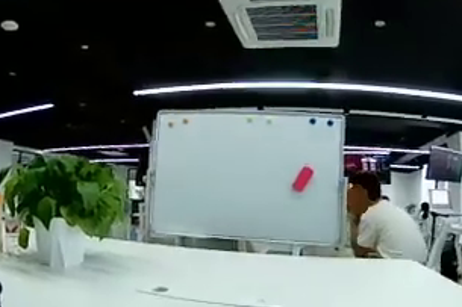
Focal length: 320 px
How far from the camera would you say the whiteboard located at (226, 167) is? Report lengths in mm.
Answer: 1456 mm.
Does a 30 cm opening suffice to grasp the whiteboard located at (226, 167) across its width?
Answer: Nope.
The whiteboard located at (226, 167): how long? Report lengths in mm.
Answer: 894 mm.
